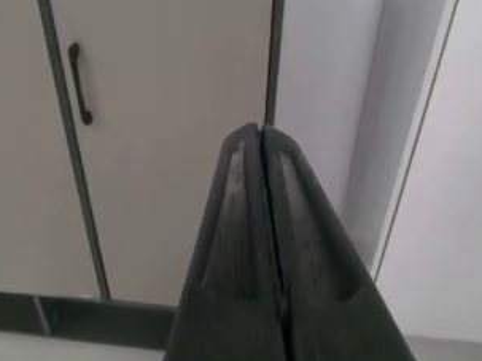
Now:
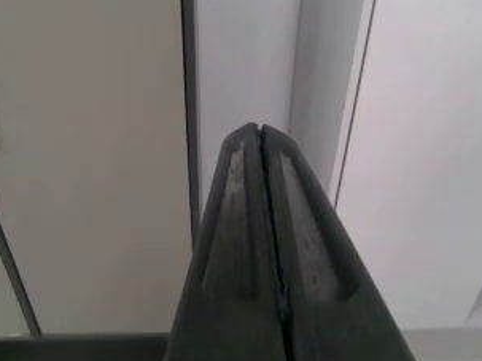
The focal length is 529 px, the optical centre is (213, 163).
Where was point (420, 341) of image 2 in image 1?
[463, 354]
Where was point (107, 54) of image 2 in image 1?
[201, 48]
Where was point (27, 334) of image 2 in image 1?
[98, 297]
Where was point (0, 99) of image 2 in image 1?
[104, 80]
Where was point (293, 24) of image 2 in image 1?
[372, 34]
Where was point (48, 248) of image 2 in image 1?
[127, 219]
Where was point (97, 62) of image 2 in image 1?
[192, 54]
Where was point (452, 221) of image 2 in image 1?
out of view
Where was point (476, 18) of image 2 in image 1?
out of view
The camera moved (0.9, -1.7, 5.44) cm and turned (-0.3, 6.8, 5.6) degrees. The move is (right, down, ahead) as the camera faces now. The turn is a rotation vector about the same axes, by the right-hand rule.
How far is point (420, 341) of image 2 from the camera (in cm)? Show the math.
Match in image 1: (463, 354)
Lens distortion: small
Without the rotation = (463, 354) rotated by (0.3, -6.8, -5.6) degrees = (406, 321)
Parallax in y = 321 − 341 = -20 px
Pixels from centre = 321 − 163 = 158 px
Depth = (focal length × move down − pixels from centre × move ahead) / parallax = (529 × (-1.7) − 158 × 5.44) / (-20) = (-899.3 − 859.52) / (-20) = -1758.82 / (-20) = 87.9 cm
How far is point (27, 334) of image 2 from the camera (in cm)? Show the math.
Match in image 1: (98, 297)
Lens distortion: small
Without the rotation = (98, 297) rotated by (0.3, -6.8, -5.6) degrees = (45, 312)
Parallax in y = 312 − 334 = -22 px
Pixels from centre = 312 − 163 = 149 px
Depth = (focal length × move down − pixels from centre × move ahead) / parallax = (529 × (-1.7) − 149 × 5.44) / (-22) = (-899.3 − 810.56) / (-22) = -1709.86 / (-22) = 77.7 cm
